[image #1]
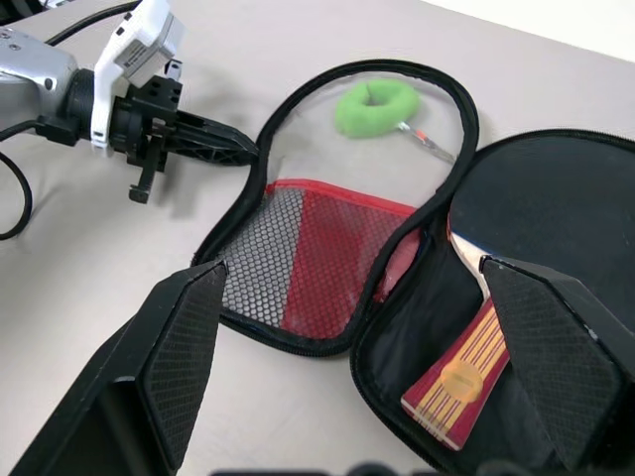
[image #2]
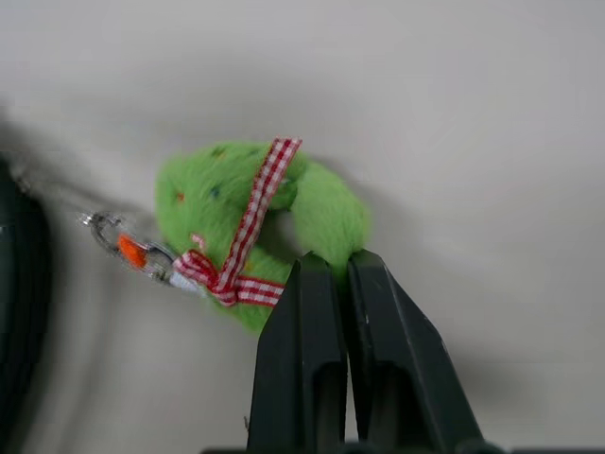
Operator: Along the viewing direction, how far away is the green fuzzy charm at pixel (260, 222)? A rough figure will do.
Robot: Roughly 10 centimetres.
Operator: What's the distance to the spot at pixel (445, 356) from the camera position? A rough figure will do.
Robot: Roughly 6 centimetres.
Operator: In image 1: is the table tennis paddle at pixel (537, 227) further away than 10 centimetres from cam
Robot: Yes.
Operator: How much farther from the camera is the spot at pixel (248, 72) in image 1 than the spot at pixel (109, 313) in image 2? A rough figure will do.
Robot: 29 centimetres.
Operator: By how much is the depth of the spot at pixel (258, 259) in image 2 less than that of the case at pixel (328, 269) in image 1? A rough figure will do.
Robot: 16 centimetres.
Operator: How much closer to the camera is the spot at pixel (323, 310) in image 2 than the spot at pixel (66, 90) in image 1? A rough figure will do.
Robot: 21 centimetres.
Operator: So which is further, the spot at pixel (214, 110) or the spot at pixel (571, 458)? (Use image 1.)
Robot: The spot at pixel (214, 110).
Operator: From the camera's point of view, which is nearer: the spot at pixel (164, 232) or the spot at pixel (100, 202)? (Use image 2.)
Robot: The spot at pixel (164, 232).
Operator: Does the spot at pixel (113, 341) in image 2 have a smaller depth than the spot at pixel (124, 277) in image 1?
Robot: Yes.
